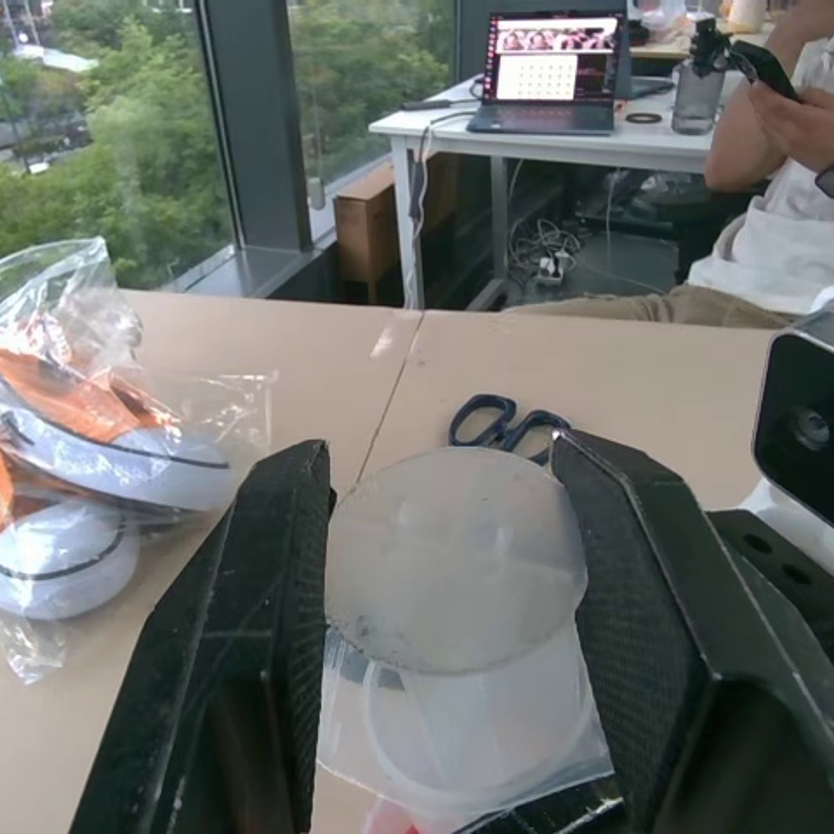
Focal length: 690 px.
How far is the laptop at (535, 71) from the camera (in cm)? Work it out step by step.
Real span: about 27.1 cm
Endpoints: (486, 70), (616, 75)
Span in the image = sqrt((616 - 486)^2 + (75 - 70)^2) = 130 px
Distance = focal length * real span / span in the image = 690 * 27.1 / 130 = 143.8 cm
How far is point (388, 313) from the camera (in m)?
0.622
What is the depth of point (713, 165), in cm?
106.8
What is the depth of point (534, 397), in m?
0.507
